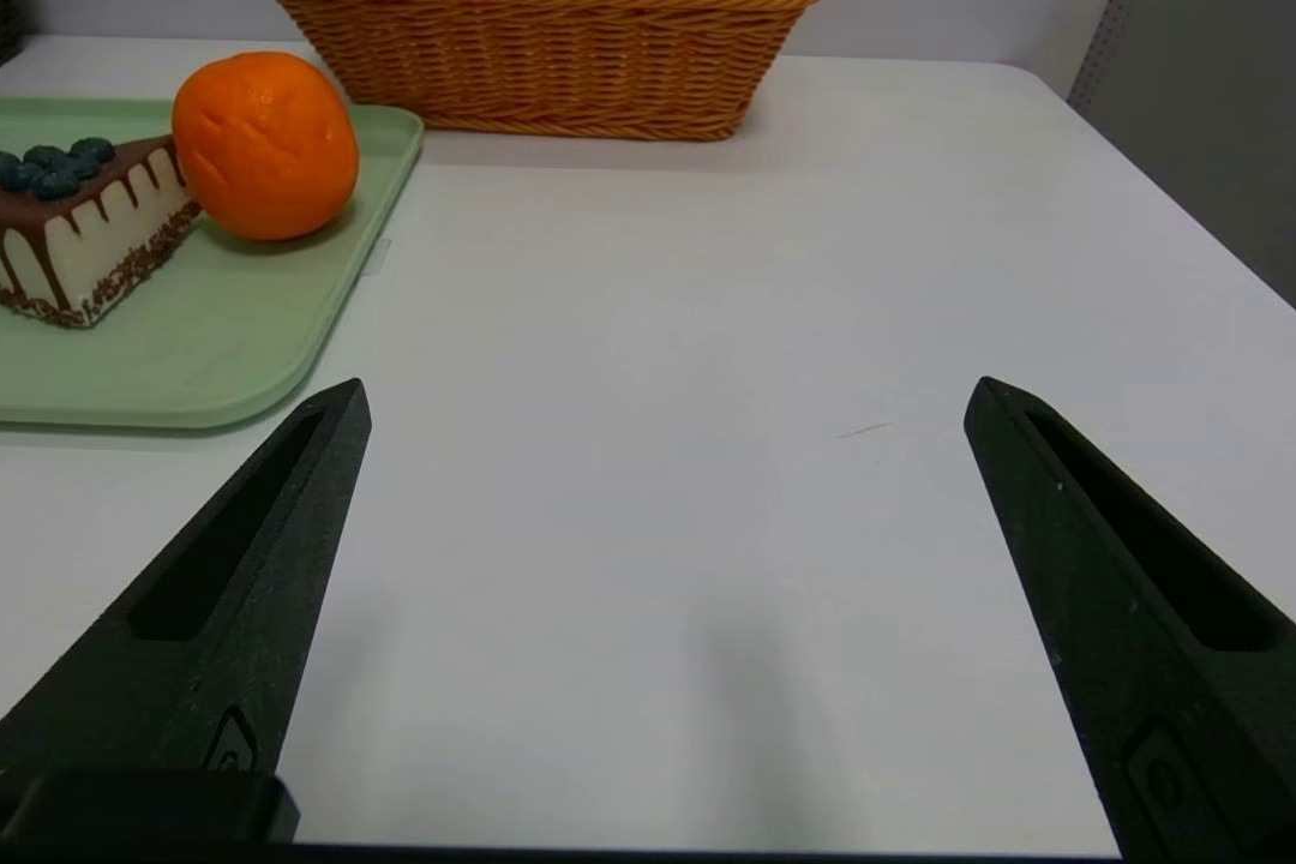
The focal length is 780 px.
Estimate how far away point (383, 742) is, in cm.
18.3
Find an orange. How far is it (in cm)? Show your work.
Position in the image: (258, 118)
Opposite edges: (184, 173), (348, 118)
Span in pixels = √((348 − 184)² + (173 − 118)²) = 173 px
Physical span ≈ 6.9 cm
Depth = focal length × physical span / span in pixels = 780 × 6.9 / 173 = 31.1 cm
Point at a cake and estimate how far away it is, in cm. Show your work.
Position in the image: (71, 217)
Opposite edges: (61, 150), (86, 326)
Span in pixels = √((86 − 61)² + (326 − 150)²) = 178 px
Physical span ≈ 6.8 cm
Depth = focal length × physical span / span in pixels = 780 × 6.8 / 178 = 29.8 cm
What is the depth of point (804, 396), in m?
0.280
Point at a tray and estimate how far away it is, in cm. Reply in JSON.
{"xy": [199, 352], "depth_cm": 29.0}
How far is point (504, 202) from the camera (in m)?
0.388
